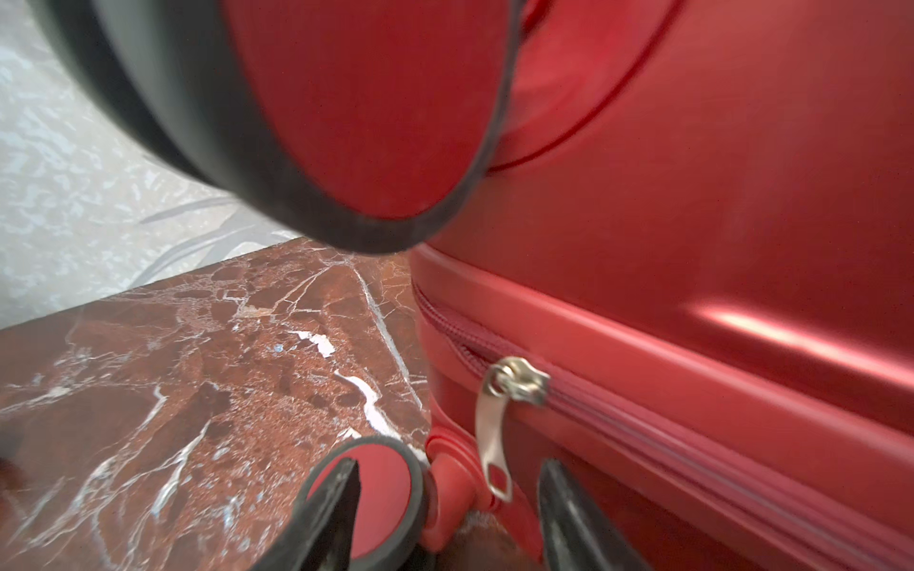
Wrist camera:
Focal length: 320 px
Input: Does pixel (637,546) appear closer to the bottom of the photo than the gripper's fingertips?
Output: Yes.
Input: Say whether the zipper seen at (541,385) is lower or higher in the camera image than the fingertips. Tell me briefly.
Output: The zipper seen at (541,385) is higher in the camera image.
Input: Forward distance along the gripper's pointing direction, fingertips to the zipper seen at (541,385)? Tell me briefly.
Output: 0.7 centimeters in the pointing direction.
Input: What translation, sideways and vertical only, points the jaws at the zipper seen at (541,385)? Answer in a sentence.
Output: It needs 2.6 centimeters to the right and 2.4 centimeters up.
